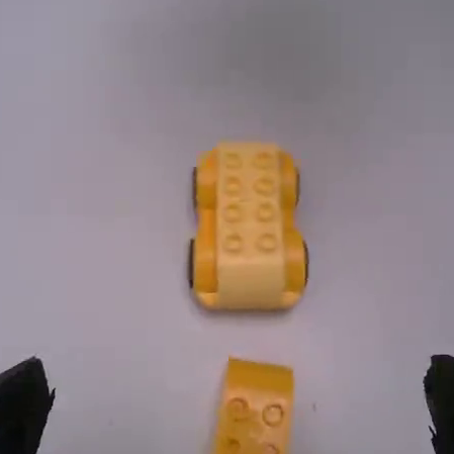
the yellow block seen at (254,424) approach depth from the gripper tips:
5 centimeters
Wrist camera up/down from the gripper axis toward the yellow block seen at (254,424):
down
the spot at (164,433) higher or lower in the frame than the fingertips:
lower
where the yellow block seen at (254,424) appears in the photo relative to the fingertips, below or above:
below
